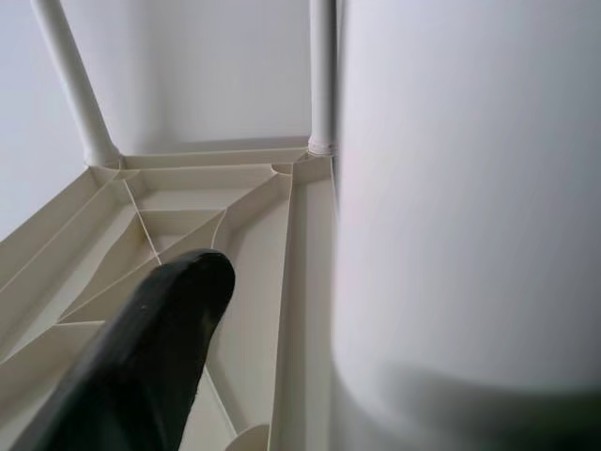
measured depth of the spot at (79, 96) ... 44.7 centimeters
farthest of the spot at (48, 30) and the spot at (134, 49) ... The spot at (134, 49)
camera depth of the spot at (114, 187) ... 43.0 centimeters
camera-to-spot at (90, 107) distance ... 45.6 centimeters
dist the spot at (80, 121) to the spot at (134, 49) ... 12.1 centimeters
